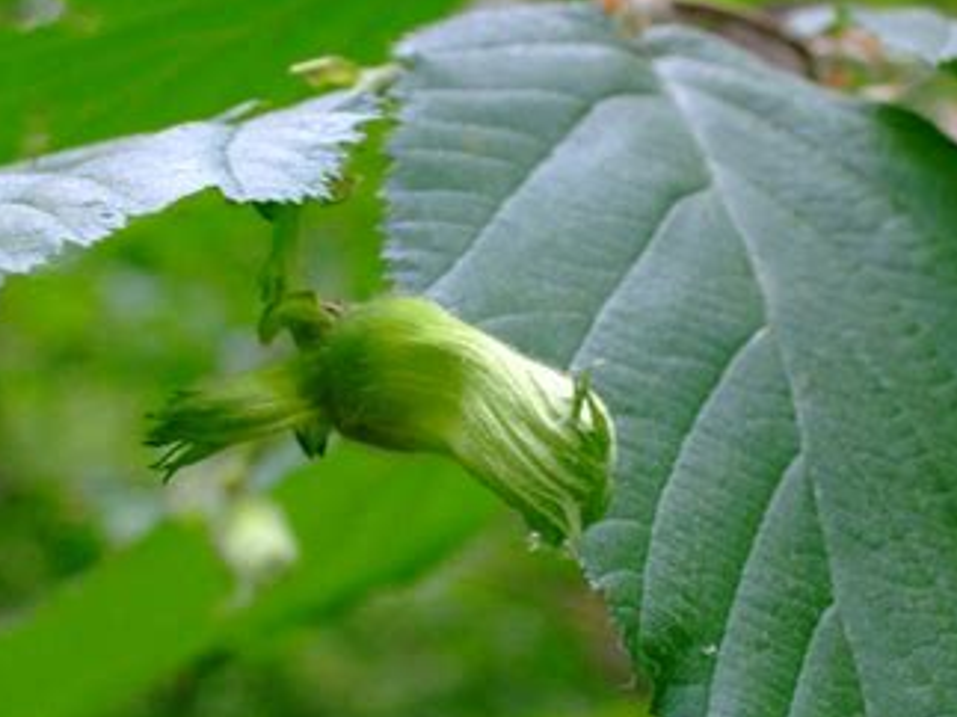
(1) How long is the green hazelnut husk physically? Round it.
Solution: 0.05 meters
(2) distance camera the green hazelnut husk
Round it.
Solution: 0.32 meters
